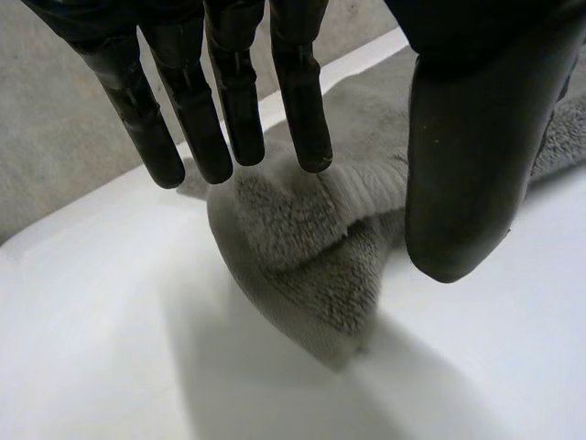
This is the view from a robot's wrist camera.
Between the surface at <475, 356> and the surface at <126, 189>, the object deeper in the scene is the surface at <126, 189>.
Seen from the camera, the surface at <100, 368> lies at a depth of 21 cm.
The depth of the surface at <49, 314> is 28 cm.
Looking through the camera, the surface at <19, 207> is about 58 cm away.
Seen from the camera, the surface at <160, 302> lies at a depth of 24 cm.
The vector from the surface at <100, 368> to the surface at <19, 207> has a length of 52 cm.
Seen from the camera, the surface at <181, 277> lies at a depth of 26 cm.
